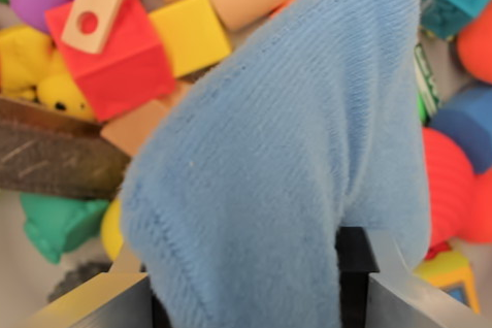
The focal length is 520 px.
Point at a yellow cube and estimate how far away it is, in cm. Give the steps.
Position in the image: (189, 32)
Edge pixels: (177, 1), (205, 66)
Size in pixels = √((205 - 177)² + (66 - 1)²) = 71 px
Physical size ≈ 4.6 cm
Depth = focal length · physical size / size in pixels = 520 · 4.6 / 71 = 33.7 cm
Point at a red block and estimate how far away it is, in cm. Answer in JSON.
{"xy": [113, 53], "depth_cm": 30.9}
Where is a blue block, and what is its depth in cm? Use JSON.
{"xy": [488, 124], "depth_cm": 34.8}
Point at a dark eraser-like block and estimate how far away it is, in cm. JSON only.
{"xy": [31, 151], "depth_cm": 33.1}
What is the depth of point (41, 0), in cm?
33.0
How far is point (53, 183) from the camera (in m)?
0.358
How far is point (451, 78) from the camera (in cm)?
40.2
